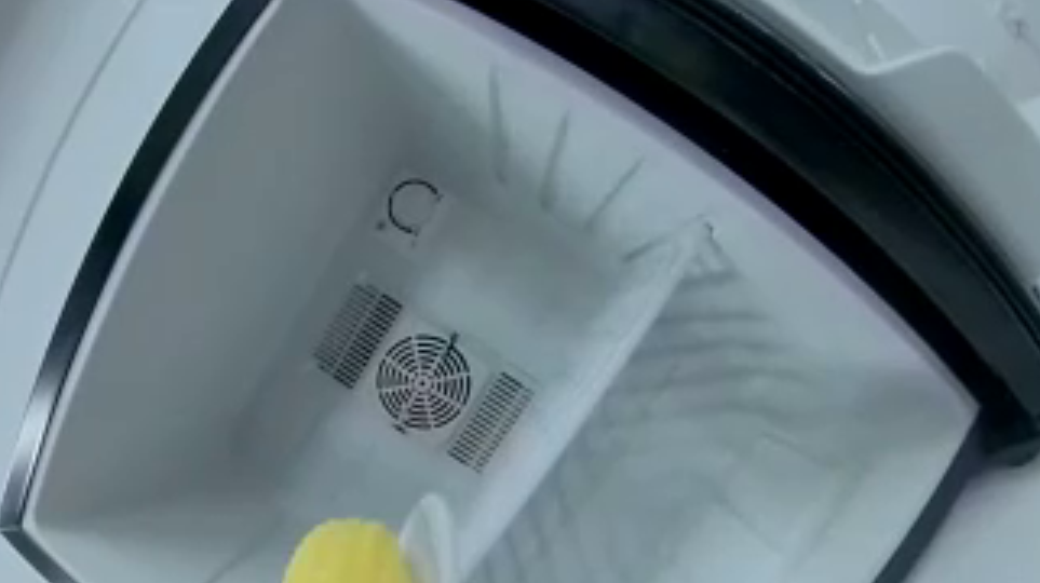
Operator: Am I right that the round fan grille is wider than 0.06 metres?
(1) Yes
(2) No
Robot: 1
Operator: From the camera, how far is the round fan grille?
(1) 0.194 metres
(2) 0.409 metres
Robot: 2
